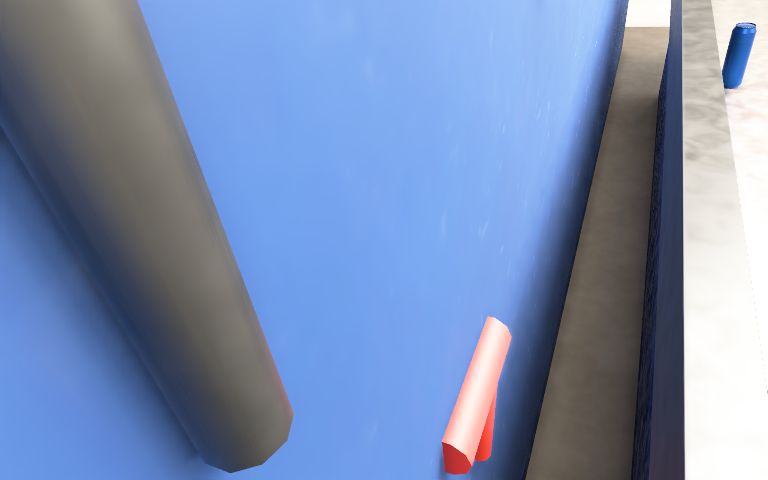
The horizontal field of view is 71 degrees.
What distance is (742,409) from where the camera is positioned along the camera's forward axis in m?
0.552

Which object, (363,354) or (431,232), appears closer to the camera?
(363,354)

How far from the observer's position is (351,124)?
0.258 m

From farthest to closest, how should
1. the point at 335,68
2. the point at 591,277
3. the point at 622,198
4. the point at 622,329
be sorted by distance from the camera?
1. the point at 622,198
2. the point at 591,277
3. the point at 622,329
4. the point at 335,68

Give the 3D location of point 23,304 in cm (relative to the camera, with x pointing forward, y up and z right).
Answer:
(12.4, -1.5, -8.4)

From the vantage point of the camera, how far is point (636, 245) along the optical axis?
2.420m

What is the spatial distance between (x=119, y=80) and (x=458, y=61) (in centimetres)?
32.7

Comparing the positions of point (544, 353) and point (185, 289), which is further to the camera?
point (544, 353)

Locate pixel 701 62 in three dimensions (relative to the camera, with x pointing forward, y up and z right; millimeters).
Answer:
(1251, 416, 744)

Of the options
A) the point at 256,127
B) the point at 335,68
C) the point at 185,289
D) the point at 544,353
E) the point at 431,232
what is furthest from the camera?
the point at 544,353

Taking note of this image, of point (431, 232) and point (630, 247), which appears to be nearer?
point (431, 232)

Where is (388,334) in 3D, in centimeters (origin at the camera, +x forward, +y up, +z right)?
(34.8, -6.2, 0.3)

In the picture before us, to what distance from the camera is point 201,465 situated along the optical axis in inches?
7.56

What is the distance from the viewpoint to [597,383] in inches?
73.74

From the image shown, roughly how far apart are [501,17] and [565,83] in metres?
0.617

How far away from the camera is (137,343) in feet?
0.485

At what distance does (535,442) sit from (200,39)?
1806 mm

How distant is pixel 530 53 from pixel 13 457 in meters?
0.663

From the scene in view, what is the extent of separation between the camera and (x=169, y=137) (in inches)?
4.77

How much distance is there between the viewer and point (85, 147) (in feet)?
0.358

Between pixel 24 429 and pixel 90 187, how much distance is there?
0.207ft

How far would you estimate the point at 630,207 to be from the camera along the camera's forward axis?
8.688 feet

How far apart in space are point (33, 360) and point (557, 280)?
162.9 centimetres
